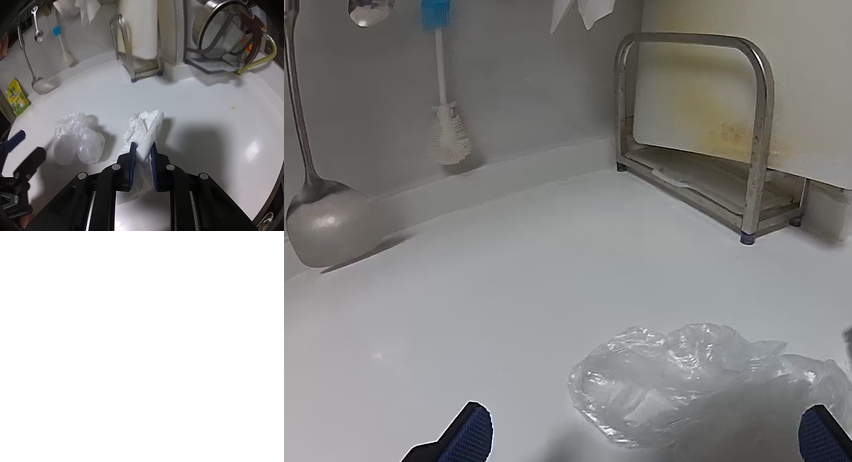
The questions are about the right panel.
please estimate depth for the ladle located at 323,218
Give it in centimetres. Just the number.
29.5
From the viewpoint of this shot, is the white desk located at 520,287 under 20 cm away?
nope
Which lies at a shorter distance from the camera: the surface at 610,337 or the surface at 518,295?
surface at 610,337
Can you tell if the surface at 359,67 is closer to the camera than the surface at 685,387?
nope
